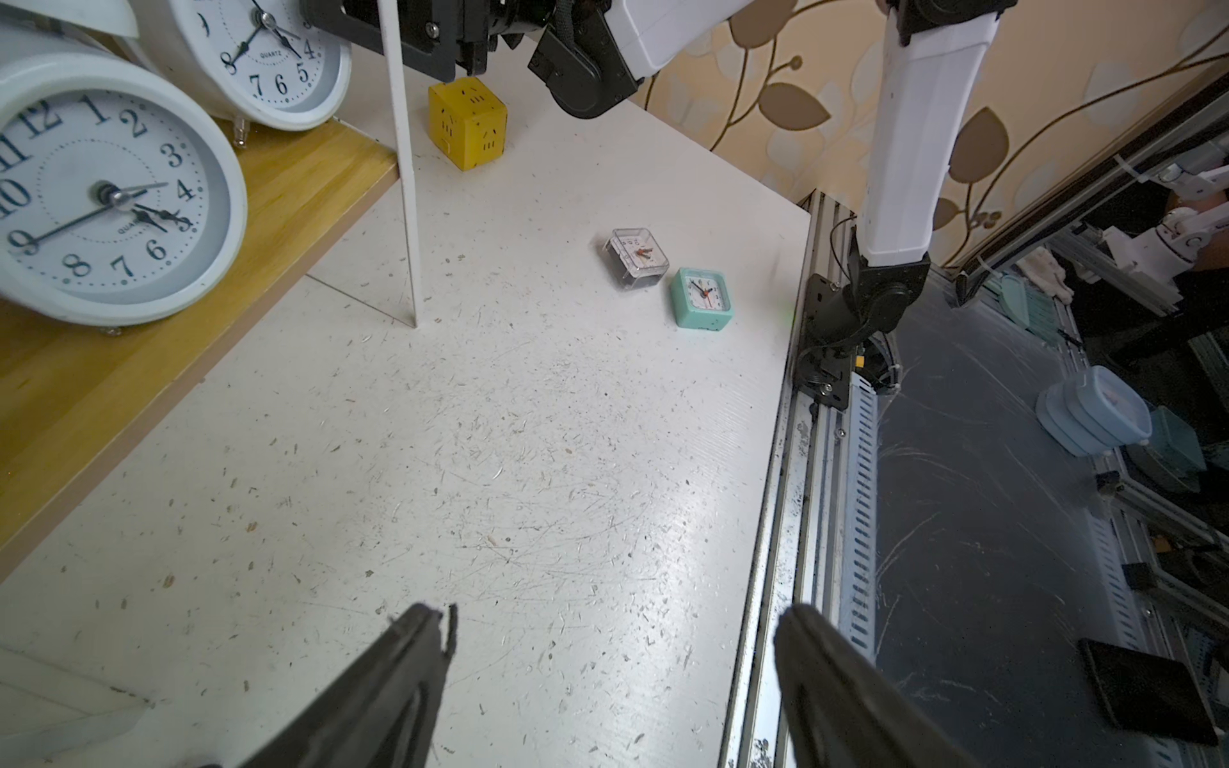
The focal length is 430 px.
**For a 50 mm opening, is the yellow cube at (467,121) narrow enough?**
no

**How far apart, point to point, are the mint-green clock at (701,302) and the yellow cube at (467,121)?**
around 301 mm

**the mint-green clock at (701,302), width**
around 69 mm

